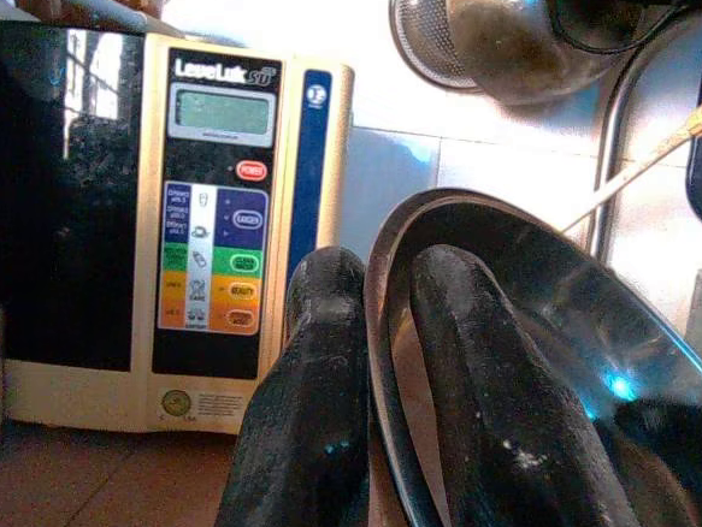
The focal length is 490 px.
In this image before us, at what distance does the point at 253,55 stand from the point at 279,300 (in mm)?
164

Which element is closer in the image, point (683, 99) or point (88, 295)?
point (88, 295)

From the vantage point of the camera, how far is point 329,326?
0.076 metres

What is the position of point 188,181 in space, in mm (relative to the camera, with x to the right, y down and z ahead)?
(-108, -55, 320)

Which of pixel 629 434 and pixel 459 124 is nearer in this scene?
pixel 629 434

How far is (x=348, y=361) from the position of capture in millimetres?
69

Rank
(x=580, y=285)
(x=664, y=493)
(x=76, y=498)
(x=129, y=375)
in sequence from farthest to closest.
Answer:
(x=129, y=375) → (x=76, y=498) → (x=580, y=285) → (x=664, y=493)

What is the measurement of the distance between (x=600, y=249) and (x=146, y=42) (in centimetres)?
44.0

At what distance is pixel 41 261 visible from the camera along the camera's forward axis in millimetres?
320

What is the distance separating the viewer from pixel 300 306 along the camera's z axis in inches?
3.42

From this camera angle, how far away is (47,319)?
1.060 feet

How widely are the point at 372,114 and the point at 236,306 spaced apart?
26.6 centimetres

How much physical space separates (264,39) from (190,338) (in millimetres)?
318

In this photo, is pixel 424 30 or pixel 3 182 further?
pixel 424 30

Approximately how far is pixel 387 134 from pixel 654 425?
1.236 feet

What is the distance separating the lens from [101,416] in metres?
0.330

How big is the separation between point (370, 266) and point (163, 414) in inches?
11.27

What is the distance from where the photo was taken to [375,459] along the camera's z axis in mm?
74

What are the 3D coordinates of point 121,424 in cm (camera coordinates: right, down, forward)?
(-15.8, 11.1, 33.2)

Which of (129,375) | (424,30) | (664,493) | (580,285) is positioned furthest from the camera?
(424,30)

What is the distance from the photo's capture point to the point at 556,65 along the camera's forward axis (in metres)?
0.399

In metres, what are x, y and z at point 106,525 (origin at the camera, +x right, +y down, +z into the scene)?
(-0.138, 0.148, 0.272)

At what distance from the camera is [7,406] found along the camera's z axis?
0.330 meters
